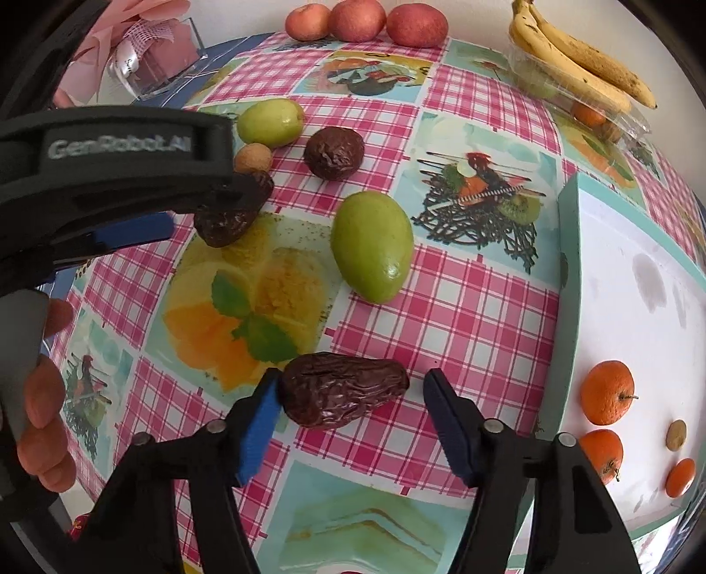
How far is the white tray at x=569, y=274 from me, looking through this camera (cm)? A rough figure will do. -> 11cm
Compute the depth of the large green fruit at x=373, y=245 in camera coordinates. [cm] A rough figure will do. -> 11cm
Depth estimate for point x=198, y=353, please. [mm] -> 141mm
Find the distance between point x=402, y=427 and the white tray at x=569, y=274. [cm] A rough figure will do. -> 12cm
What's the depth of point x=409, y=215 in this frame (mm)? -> 151mm
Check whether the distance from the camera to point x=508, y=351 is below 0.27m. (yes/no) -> Yes
